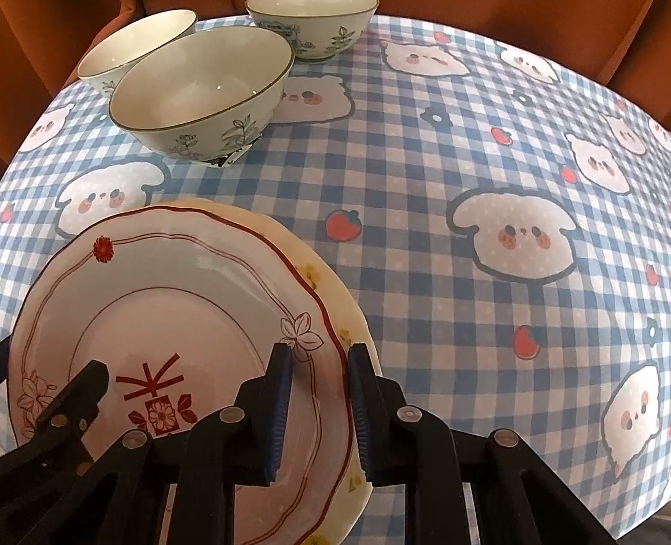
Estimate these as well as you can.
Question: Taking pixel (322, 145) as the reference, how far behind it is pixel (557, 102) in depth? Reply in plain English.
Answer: 2.4 inches.

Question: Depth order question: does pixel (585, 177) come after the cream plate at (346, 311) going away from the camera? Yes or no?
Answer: yes

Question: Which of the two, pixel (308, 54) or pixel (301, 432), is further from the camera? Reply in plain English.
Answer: Pixel (308, 54), it's more distant.

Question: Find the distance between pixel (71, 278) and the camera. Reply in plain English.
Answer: It's 4.7 inches away.

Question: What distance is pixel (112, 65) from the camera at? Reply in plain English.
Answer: The camera is 8.5 inches from pixel (112, 65).

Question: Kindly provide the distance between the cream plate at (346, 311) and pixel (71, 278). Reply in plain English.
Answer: Around 5.4 inches, point to point.

